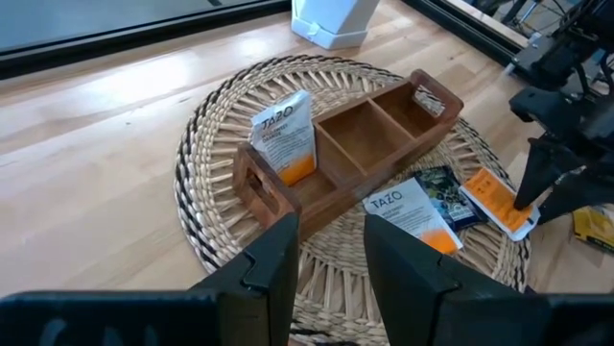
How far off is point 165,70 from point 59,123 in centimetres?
12.3

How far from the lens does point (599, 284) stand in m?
0.317

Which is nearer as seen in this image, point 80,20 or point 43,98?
point 43,98

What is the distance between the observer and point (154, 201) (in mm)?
262

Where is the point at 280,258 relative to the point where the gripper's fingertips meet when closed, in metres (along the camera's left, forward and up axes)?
(0.017, -0.039, 0.000)

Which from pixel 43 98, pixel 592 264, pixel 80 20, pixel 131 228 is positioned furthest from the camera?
pixel 80 20

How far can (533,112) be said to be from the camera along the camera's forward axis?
299mm

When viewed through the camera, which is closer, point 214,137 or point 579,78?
point 214,137

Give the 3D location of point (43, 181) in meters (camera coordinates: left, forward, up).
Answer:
(0.217, 0.251, -0.005)

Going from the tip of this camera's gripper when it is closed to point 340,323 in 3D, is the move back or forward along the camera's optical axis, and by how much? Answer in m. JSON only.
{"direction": "forward", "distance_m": 0.125}

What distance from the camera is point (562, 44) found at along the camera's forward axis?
502 millimetres

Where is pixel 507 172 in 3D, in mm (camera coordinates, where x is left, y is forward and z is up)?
(-249, 389, 4)

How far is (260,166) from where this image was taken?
23.1cm

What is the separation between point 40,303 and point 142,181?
0.265 meters

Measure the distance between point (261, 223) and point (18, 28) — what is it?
0.345m

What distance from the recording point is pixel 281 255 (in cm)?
7.2

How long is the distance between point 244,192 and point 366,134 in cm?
14.8

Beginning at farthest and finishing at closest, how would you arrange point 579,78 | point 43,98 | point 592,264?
point 579,78 → point 592,264 → point 43,98

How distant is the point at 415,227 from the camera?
29.9 cm

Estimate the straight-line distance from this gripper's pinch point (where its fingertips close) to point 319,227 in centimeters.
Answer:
16.4

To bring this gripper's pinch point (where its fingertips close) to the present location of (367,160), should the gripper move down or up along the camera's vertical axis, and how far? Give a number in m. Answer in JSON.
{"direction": "up", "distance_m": 0.034}

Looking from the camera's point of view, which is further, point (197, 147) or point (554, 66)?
point (554, 66)

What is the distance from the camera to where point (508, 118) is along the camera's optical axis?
0.466m

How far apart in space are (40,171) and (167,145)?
0.100 meters

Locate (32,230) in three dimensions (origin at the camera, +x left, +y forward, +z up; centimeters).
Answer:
(20.5, 22.8, -4.1)

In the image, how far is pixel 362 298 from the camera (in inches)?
9.87

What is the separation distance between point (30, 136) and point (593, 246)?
584 millimetres
